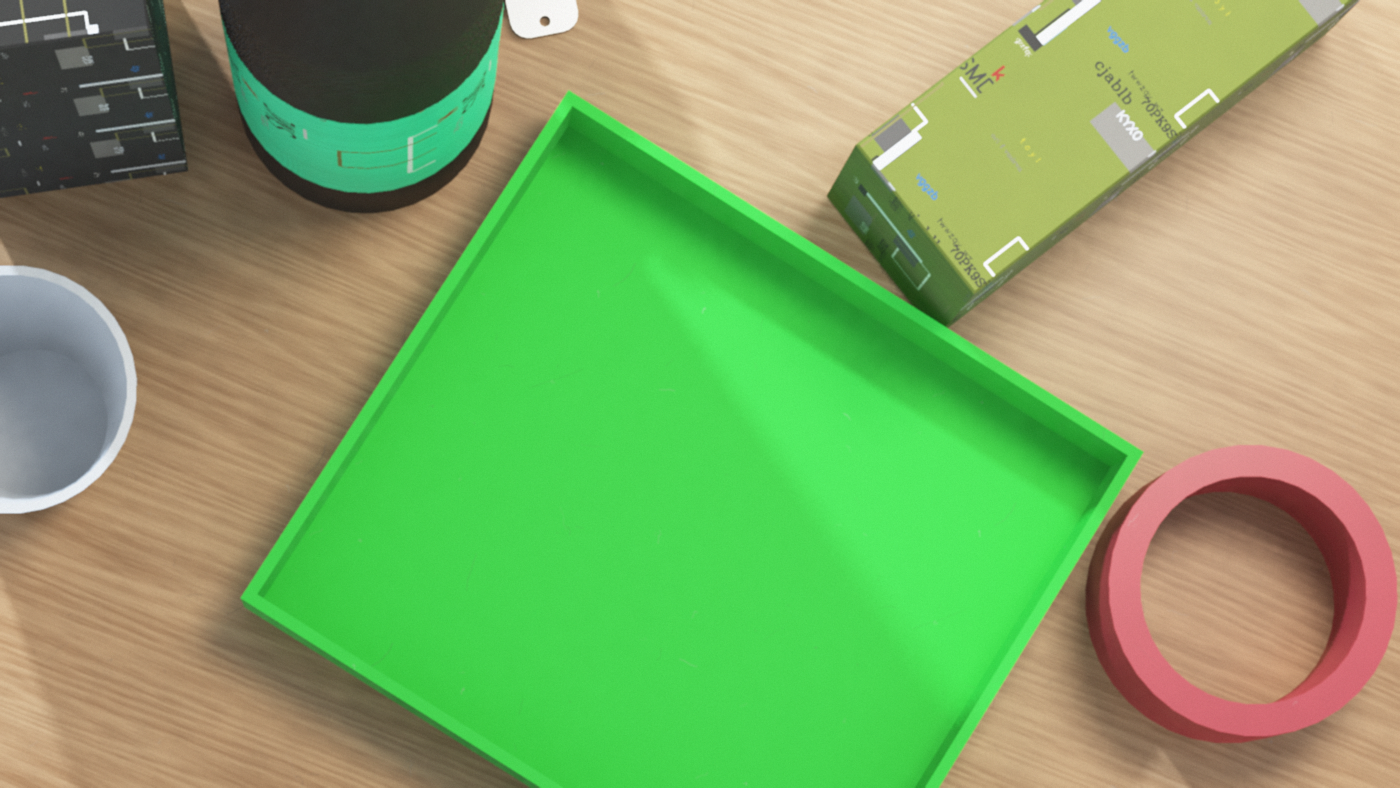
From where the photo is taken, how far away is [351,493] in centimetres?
140.0

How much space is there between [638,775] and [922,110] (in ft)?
0.81

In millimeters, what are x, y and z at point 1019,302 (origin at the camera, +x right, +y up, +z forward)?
(110, 32, 1429)

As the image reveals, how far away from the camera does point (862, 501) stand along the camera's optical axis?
141.3 centimetres

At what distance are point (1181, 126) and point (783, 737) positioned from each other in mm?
247

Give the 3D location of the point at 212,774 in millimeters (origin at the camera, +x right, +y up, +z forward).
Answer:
(-163, -128, 1387)

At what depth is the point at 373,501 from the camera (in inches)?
55.14

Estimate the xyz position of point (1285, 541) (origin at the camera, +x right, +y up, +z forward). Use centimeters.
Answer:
(20.2, -5.1, 142.4)

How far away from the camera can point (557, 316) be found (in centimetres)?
141.3

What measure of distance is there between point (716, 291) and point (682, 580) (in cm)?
10.0

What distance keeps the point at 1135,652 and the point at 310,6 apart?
37.7 centimetres

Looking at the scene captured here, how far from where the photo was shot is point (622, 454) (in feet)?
4.62

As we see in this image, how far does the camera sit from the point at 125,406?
131.4 centimetres

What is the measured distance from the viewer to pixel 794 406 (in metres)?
1.42

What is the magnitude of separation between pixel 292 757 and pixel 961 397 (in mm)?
259

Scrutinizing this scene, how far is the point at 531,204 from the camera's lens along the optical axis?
1418 mm

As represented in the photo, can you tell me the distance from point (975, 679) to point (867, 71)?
21.4 cm

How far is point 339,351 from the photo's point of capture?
1.41 m
